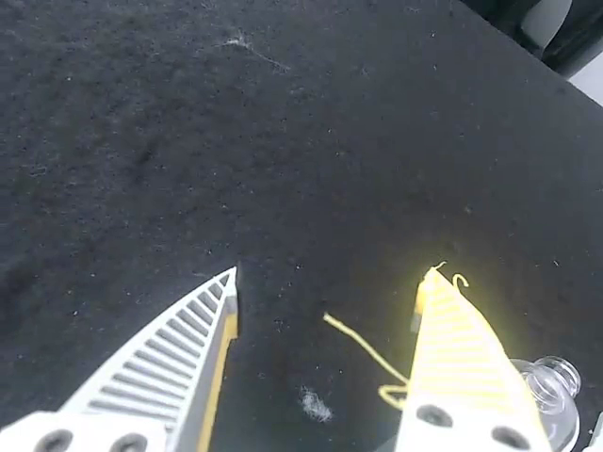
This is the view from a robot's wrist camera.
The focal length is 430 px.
[INFO] less depth (the point at (473, 376) vs the bottle at pixel (551, 382)): the point at (473, 376)
[INFO] the point at (90, 409) depth from viewpoint: 8.0 centimetres
[INFO] the point at (202, 170) / the bottle at pixel (551, 382) distance: 18.9 centimetres
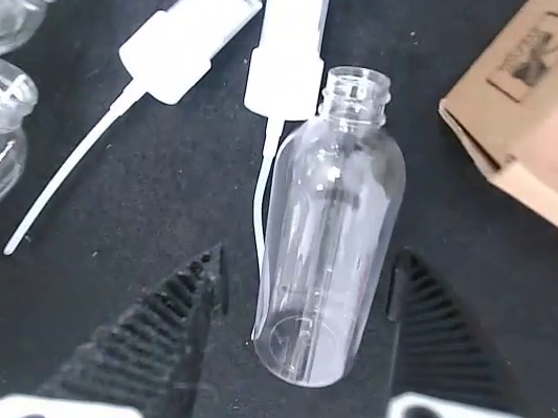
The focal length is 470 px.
[INFO] less depth (the point at (426, 172) vs the point at (168, 331)): the point at (168, 331)
[INFO] the point at (550, 293) depth from viewpoint: 20.9 centimetres
[INFO] the point at (550, 293) / the point at (175, 123) distance: 17.3 centimetres
